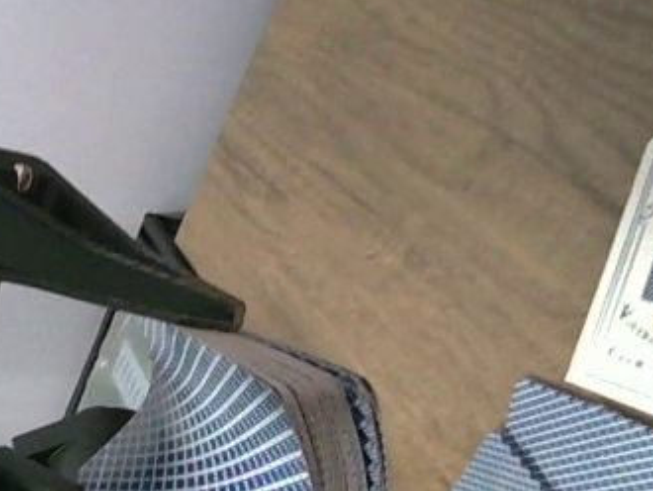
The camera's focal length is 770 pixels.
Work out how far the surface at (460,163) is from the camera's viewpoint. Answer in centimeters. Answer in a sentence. Looking through the camera, the surface at (460,163) is about 38.2 cm away.
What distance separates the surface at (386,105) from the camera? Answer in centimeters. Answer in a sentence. The surface at (386,105) appears at a camera distance of 43.1 cm.
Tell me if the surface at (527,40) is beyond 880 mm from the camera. no
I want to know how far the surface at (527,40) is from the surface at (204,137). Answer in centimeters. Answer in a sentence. Measured point to point, the surface at (527,40) and the surface at (204,137) are 32.6 cm apart.
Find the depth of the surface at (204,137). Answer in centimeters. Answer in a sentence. Along the camera's viewing axis, the surface at (204,137) is 63.4 cm out.
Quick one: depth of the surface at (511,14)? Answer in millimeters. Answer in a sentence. The depth of the surface at (511,14) is 377 mm.
